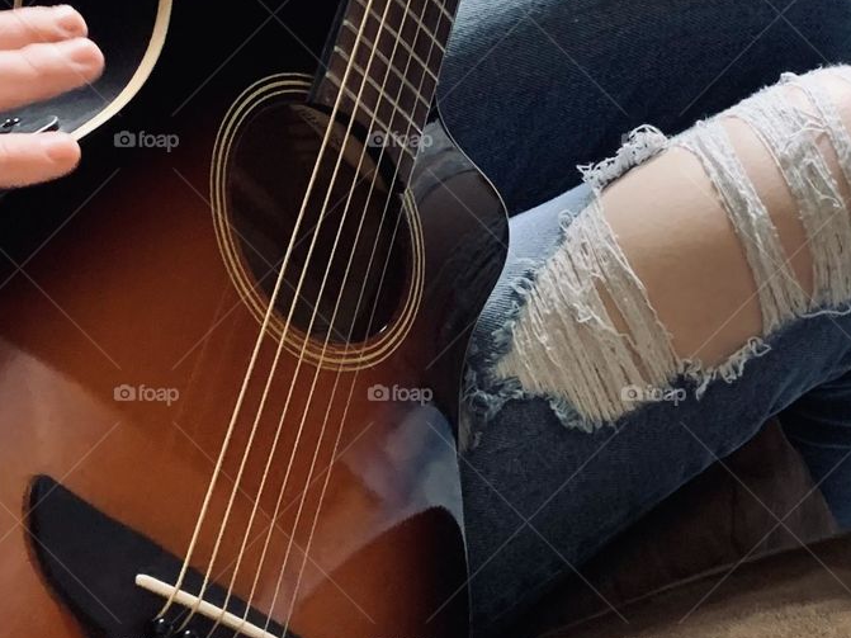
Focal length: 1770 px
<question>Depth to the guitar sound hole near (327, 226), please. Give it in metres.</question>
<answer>0.801 m</answer>
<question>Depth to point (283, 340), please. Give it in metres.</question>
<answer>0.766 m</answer>
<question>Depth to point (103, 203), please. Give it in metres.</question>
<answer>0.724 m</answer>
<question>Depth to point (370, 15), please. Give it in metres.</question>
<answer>0.827 m</answer>
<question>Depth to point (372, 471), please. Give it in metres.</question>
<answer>0.786 m</answer>
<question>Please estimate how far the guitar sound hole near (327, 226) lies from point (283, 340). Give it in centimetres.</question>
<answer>6.6 cm</answer>
